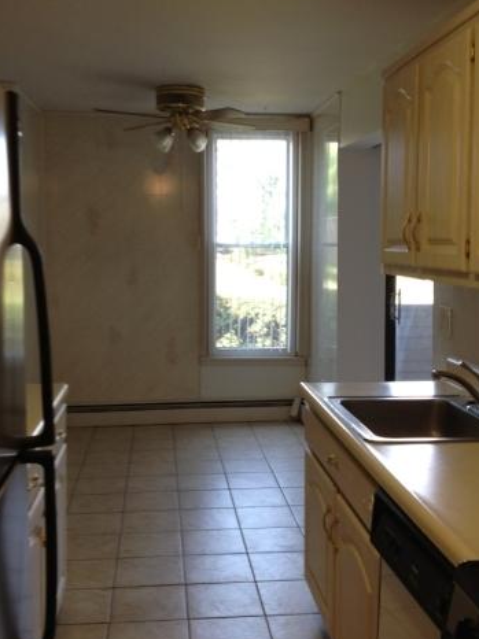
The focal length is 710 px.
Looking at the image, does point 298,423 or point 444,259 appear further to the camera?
point 298,423

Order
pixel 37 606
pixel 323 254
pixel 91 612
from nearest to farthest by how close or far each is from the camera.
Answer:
pixel 37 606
pixel 91 612
pixel 323 254

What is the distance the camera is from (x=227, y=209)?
5542mm

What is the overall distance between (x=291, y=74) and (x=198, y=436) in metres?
2.68

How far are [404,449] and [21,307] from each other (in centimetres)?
112

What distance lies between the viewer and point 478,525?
1.45 metres

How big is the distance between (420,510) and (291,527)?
2.23 meters

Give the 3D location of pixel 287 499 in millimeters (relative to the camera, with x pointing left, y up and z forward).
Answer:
(-271, -1017, 4052)

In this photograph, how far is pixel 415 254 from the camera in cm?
243

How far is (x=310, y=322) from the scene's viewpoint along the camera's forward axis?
222 inches

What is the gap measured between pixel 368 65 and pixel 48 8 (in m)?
1.76

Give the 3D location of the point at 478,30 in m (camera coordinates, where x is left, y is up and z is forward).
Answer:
(-0.66, 0.79, 1.94)

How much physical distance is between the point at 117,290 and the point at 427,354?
257 cm

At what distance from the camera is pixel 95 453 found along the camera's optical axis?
4928 mm

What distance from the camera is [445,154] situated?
2.18 metres

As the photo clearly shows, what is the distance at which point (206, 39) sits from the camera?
3375mm

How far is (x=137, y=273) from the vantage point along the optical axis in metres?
5.51

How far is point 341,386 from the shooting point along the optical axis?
278cm

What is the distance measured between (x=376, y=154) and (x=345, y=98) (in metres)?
0.40

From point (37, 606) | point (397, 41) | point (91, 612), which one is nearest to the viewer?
point (37, 606)

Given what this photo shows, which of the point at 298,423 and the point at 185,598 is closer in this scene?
the point at 185,598

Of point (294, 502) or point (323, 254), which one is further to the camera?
point (323, 254)

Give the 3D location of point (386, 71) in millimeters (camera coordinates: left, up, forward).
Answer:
(-557, 940, 2688)
